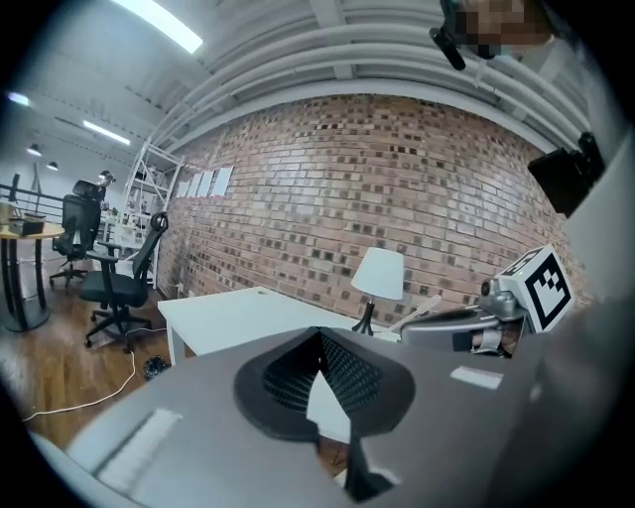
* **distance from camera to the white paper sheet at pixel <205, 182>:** 1259mm
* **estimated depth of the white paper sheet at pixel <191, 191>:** 1338mm
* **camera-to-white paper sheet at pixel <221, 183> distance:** 1160mm
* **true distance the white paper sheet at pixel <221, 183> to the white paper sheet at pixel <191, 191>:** 575mm
